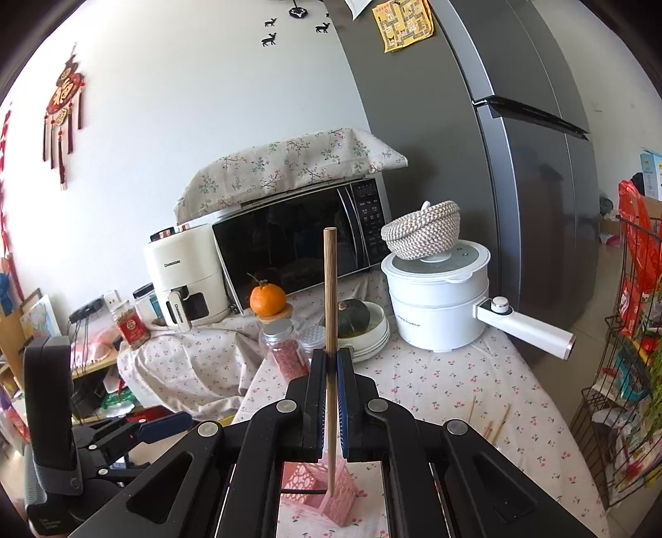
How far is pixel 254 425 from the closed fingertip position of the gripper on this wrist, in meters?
0.066

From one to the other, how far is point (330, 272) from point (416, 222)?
14.72 inches

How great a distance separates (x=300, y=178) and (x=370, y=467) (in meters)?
0.601

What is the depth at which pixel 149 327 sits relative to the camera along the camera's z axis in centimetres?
67.3

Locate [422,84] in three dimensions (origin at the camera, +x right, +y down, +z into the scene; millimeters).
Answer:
(242, -560, 491)

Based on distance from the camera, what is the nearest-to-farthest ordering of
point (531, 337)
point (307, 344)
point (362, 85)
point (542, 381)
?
point (531, 337) < point (307, 344) < point (542, 381) < point (362, 85)

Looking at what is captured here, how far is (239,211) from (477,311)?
22.20 inches

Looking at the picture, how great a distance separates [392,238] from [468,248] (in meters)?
0.173

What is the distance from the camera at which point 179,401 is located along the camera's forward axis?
0.636m

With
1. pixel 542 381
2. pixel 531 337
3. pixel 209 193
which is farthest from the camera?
pixel 542 381

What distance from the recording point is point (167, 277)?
603mm

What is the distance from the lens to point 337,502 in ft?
0.704

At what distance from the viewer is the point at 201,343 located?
63.6cm

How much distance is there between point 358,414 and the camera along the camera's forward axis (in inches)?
3.01

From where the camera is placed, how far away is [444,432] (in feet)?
0.211

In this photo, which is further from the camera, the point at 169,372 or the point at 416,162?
the point at 416,162

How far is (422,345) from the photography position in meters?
0.494

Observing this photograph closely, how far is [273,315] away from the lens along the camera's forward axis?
0.547 meters

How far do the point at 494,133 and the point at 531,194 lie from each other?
0.161 m

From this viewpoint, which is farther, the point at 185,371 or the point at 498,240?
the point at 185,371

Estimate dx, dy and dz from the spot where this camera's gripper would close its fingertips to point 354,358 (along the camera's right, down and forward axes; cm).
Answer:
(4.2, 9.9, 37.5)

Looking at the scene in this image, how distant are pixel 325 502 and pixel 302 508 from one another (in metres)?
0.028

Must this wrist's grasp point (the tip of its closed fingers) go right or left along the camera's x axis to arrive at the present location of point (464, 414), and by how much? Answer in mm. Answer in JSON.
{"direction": "right", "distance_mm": 210}

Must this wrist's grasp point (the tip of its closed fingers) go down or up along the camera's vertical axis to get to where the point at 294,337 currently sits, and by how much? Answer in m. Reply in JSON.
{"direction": "down", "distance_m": 0.049}

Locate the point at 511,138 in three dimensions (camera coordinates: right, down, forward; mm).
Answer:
(371, -318, 361)

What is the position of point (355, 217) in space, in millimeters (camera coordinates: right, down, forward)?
(58, -190, 637)

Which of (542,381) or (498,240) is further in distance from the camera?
(542,381)
